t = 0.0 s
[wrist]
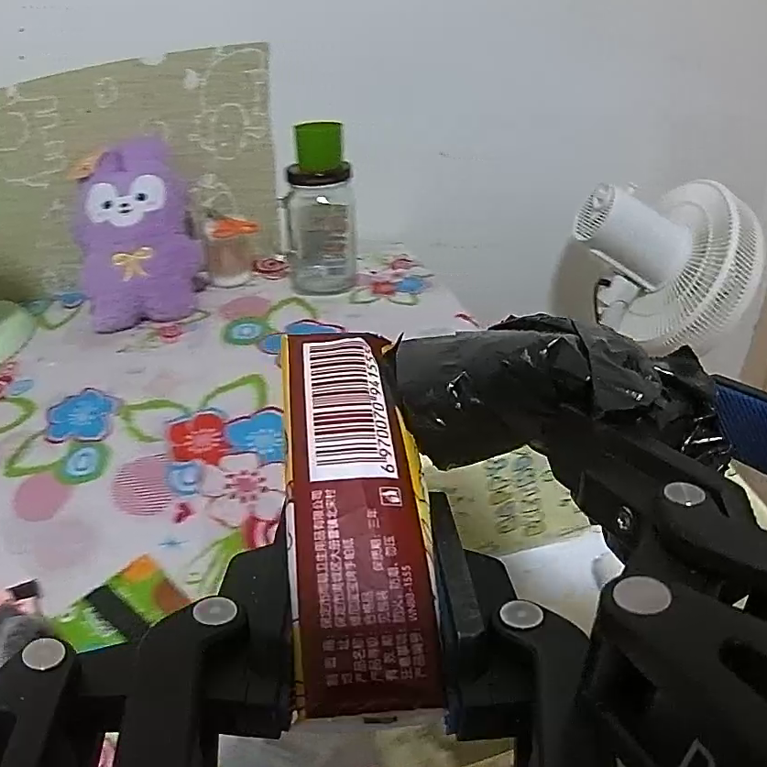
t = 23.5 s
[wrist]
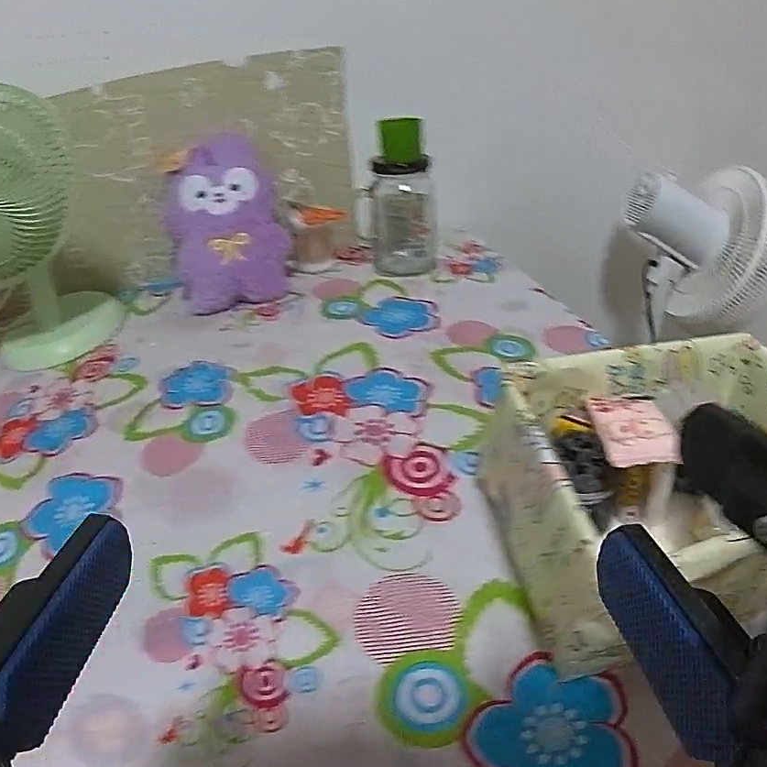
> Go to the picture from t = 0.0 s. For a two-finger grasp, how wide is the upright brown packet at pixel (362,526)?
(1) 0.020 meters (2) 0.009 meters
(1) 0.020 meters
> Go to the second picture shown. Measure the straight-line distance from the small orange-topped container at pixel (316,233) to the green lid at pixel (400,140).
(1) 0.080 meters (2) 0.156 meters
(2) 0.156 meters
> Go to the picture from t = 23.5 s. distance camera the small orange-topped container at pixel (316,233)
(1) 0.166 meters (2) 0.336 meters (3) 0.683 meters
(3) 0.683 meters
